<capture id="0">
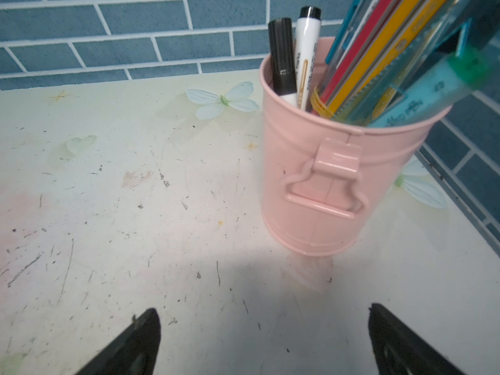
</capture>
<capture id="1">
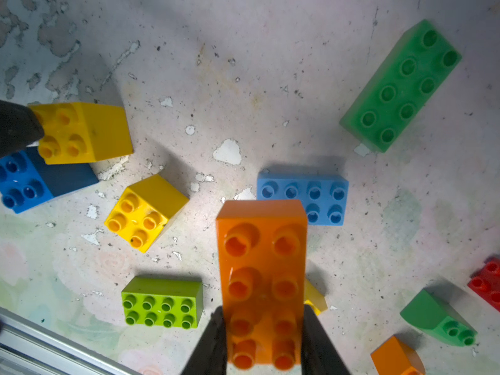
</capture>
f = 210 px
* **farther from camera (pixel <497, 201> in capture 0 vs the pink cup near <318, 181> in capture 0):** pixel <497, 201> in capture 0
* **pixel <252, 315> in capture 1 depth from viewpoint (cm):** 8
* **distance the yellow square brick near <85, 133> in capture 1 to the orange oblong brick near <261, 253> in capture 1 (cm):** 12
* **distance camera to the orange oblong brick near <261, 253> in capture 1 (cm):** 7
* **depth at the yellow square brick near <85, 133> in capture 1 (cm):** 13
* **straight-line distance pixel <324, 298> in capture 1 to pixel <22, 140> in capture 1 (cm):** 23
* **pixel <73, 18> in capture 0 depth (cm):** 33
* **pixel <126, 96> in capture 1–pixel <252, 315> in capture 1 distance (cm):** 16
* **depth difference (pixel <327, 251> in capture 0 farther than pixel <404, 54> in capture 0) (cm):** 7
